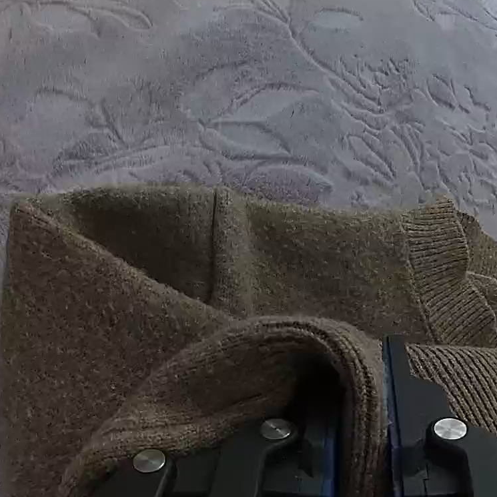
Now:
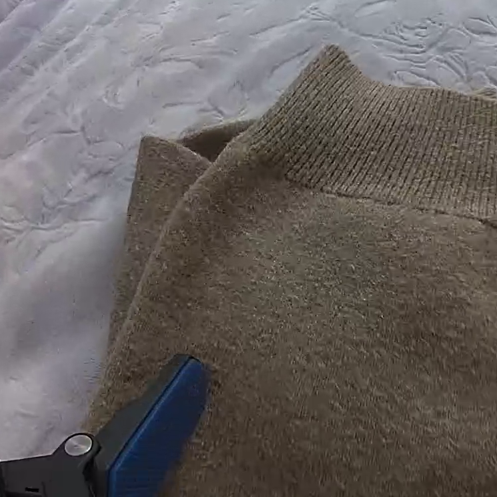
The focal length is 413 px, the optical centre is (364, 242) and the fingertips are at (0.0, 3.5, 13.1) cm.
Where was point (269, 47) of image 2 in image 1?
[198, 34]
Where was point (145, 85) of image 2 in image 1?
[17, 42]
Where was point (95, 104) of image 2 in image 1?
out of view
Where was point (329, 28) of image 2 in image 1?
[279, 33]
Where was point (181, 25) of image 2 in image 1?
out of view
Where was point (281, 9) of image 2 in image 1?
out of view
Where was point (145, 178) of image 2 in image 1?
[20, 290]
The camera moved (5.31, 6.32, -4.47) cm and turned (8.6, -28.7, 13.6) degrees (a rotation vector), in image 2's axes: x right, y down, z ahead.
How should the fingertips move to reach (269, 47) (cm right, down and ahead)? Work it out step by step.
In image 1: (198, 34)
Lens distortion: too large to triangulate
Depth ≈ 22.3 cm
Right of the camera ≈ -5.7 cm
Down from the camera ≈ -11.7 cm
From the fingertips = (right, down, depth) - fingertips = (-5.7, -11.7, 22.3) - (0.0, 3.5, 13.1) = (-5.7, -15.2, 9.2) cm
Between the fingers? no
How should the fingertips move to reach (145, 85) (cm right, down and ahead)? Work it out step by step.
In image 1: (17, 42)
Lens distortion: too large to triangulate
Depth ≈ 20.9 cm
Right of the camera ≈ -13.1 cm
Down from the camera ≈ -9.4 cm
From the fingertips = (right, down, depth) - fingertips = (-13.1, -9.4, 20.9) - (0.0, 3.5, 13.1) = (-13.1, -12.9, 7.8) cm
Between the fingers? no
